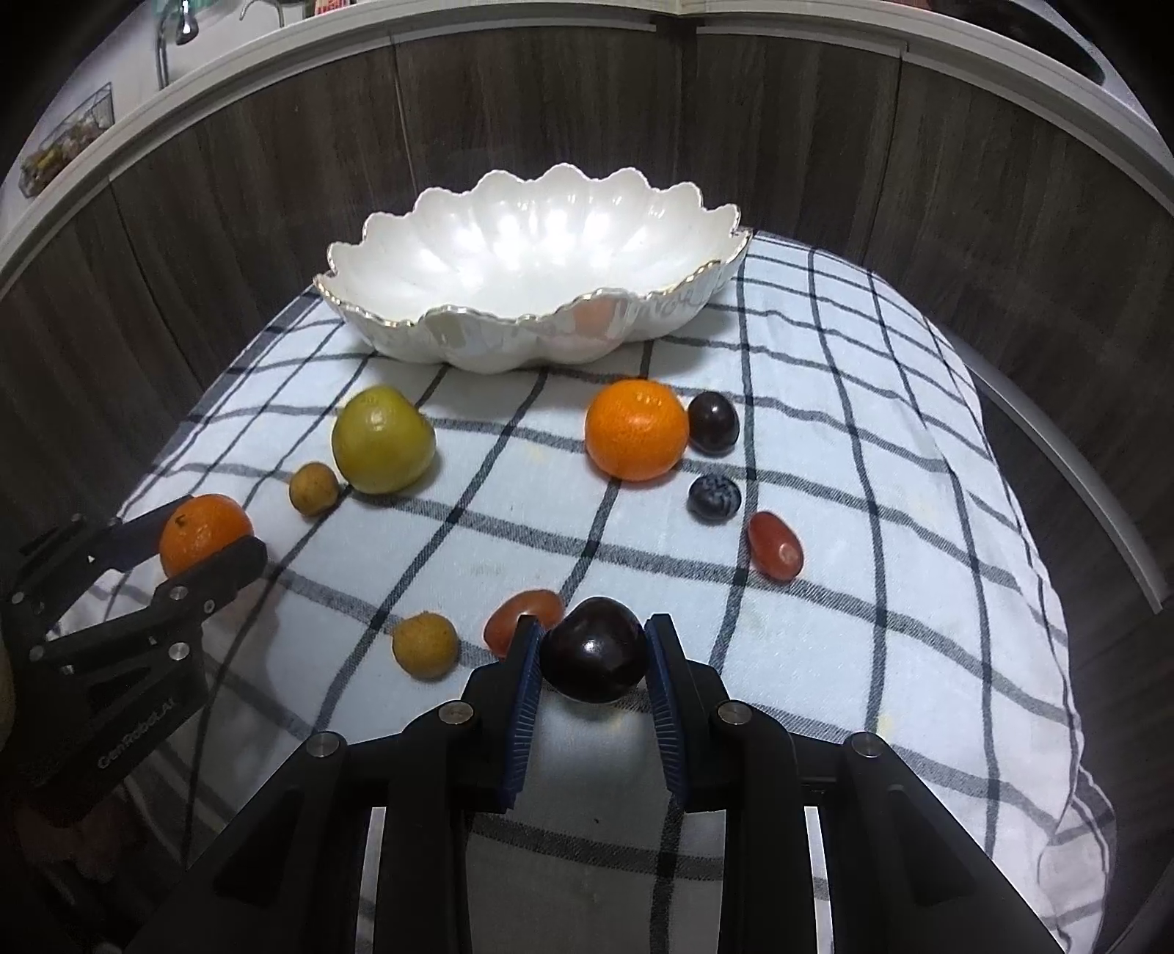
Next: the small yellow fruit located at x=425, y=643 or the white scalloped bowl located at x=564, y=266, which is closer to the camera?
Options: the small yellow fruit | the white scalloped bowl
the small yellow fruit
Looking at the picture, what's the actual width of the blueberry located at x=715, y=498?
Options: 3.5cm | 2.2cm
2.2cm
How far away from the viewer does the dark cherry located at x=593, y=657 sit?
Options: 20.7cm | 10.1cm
10.1cm
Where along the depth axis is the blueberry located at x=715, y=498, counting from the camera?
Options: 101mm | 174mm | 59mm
174mm
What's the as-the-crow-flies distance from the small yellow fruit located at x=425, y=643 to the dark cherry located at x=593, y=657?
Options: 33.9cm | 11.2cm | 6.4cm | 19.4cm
6.4cm
